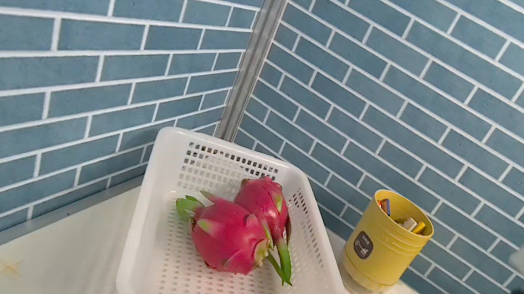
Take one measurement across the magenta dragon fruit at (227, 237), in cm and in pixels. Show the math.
Actual size ≈ 9.5 cm
Edge pixels: (198, 252), (261, 220)
Size in the image = sqrt((261 - 198)^2 + (252 - 220)^2) = 71 px
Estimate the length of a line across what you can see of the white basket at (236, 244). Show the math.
Actual size ≈ 26.2 cm
Edge pixels: (128, 232), (333, 255)
Size in the image = sqrt((333 - 128)^2 + (255 - 232)^2) = 206 px
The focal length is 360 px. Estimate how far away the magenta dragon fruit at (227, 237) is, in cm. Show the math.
Depth = focal length * actual size / size in the image = 360 * 9.5 / 71 = 48.2 cm
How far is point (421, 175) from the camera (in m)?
0.72
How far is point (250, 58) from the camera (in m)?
0.76
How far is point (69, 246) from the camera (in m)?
0.46
